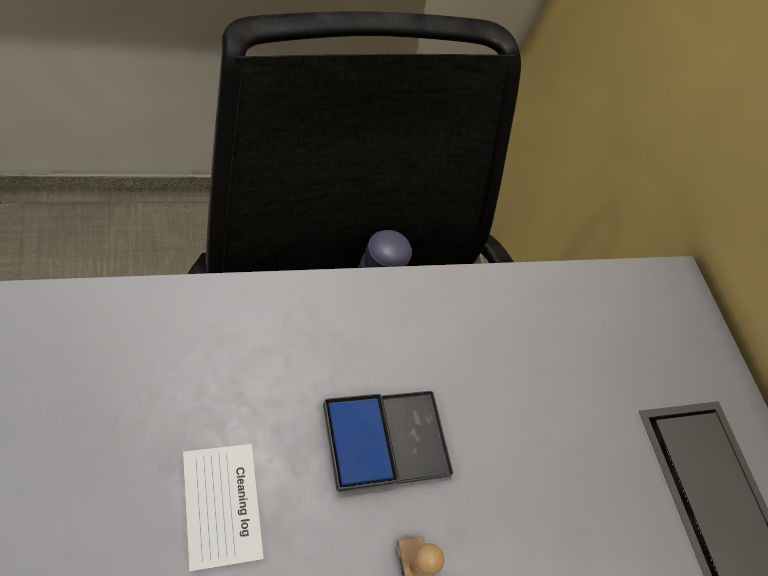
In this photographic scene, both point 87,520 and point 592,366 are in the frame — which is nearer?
point 87,520

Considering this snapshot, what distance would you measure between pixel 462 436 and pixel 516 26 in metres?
1.100

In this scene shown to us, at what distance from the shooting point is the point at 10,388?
75.5 centimetres

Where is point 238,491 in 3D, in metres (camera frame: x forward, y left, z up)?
(0.755, 0.161, -0.226)

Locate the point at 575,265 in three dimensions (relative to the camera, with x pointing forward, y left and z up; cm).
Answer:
(105.6, -29.7, 3.5)

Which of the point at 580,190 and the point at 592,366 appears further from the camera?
the point at 580,190

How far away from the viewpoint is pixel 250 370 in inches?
32.87

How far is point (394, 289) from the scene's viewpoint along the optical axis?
95.0cm

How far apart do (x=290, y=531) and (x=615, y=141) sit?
0.975 m

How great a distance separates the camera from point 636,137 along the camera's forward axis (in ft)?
4.166

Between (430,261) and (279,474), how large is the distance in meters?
0.518

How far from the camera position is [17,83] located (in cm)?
145.4

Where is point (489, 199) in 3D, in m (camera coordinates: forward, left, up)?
(1.073, -0.166, 0.140)

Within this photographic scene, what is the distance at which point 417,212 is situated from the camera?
42.37 inches

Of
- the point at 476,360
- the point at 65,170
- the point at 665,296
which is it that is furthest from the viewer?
the point at 65,170

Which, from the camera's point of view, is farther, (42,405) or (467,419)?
(467,419)

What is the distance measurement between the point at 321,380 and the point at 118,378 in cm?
23.8

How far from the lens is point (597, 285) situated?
1.045m

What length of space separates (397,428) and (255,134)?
1.358 ft

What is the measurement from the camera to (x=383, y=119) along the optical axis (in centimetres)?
94.6

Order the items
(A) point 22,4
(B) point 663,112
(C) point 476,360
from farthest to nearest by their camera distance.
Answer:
1. (A) point 22,4
2. (B) point 663,112
3. (C) point 476,360

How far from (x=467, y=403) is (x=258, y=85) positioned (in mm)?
478

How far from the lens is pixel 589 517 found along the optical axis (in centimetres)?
84.3
